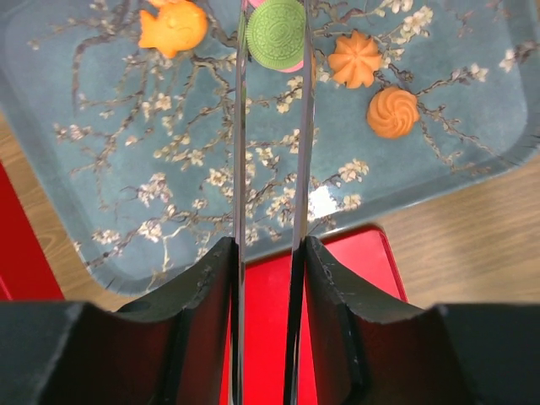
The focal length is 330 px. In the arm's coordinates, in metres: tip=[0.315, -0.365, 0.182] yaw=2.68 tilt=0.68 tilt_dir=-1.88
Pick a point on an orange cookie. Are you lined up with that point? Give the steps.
Orange cookie: at (355, 59)
Spot straight below the gripper: (292, 186)
Offset right in the picture ~ 0.051 m
Offset up in the picture ~ 0.107 m
Picture right, in the arm's axes = (cos(yaw), sin(yaw)) = (cos(2.68), sin(2.68)) = (-0.895, 0.445)
Picture up, in the arm's axes = (-sin(yaw), cos(yaw)) = (-0.445, -0.895)
Move = offset right * picture right + offset up * picture up = 0.051 * (-0.895, 0.445) + 0.107 * (-0.445, -0.895) = (-0.093, -0.073) m
Target = tip + move = (0.315, -0.365) + (-0.093, -0.073) = (0.222, -0.438) m
Distance to move = sqrt((-0.093)**2 + (-0.073)**2) = 0.118 m
Lined up (within 0.02 m)? 0.118 >= 0.02, so no
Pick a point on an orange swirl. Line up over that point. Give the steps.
Orange swirl: at (392, 111)
Spot straight below the gripper: (292, 186)
Offset right in the picture ~ 0.082 m
Offset up in the picture ~ 0.066 m
Picture right, in the arm's axes = (cos(yaw), sin(yaw)) = (cos(2.68), sin(2.68)) = (-0.895, 0.445)
Picture up, in the arm's axes = (-sin(yaw), cos(yaw)) = (-0.445, -0.895)
Move = offset right * picture right + offset up * picture up = 0.082 * (-0.895, 0.445) + 0.066 * (-0.445, -0.895) = (-0.103, -0.023) m
Target = tip + move = (0.315, -0.365) + (-0.103, -0.023) = (0.212, -0.388) m
Distance to move = sqrt((-0.103)**2 + (-0.023)**2) = 0.106 m
Lined up before the move (within 0.02 m)? 0.106 >= 0.02, so no
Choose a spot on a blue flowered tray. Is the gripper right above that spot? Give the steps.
Blue flowered tray: at (122, 128)
Spot straight below the gripper: (292, 186)
Offset right in the picture ~ -0.163 m
Offset up in the picture ~ 0.054 m
Picture right, in the arm's axes = (cos(yaw), sin(yaw)) = (cos(2.68), sin(2.68)) = (-0.895, 0.445)
Picture up, in the arm's axes = (-sin(yaw), cos(yaw)) = (-0.445, -0.895)
Move = offset right * picture right + offset up * picture up = -0.163 * (-0.895, 0.445) + 0.054 * (-0.445, -0.895) = (0.122, -0.121) m
Target = tip + move = (0.315, -0.365) + (0.122, -0.121) = (0.437, -0.486) m
Distance to move = sqrt(0.122**2 + (-0.121)**2) = 0.172 m
Lined up (within 0.02 m)? 0.172 >= 0.02, so no
